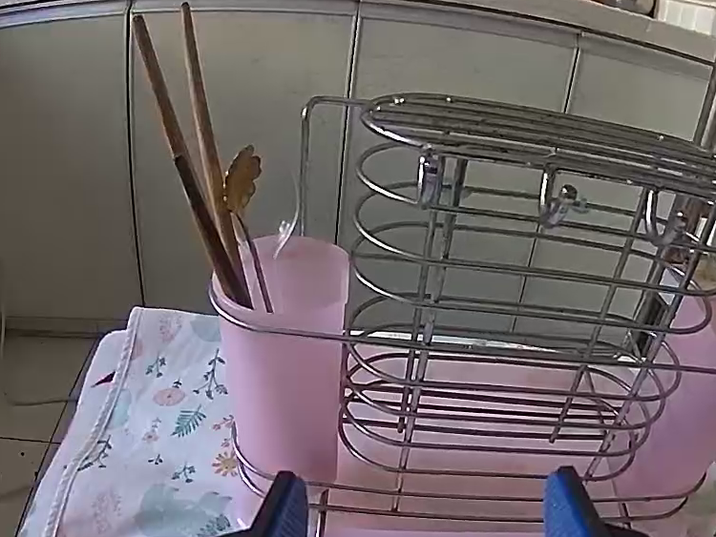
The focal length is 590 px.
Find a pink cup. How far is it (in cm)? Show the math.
Location: (283, 381)
Opposite edges: (223, 354), (341, 361)
Size in pixels = √((341 − 223)² + (361 − 354)²) = 118 px
Real size ≈ 5.0 cm
Depth = focal length × real size ÷ size in pixels = 590 × 5.0 ÷ 118 = 25.0 cm
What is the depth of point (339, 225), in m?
1.08
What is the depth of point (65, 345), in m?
1.10
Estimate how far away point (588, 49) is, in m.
0.94
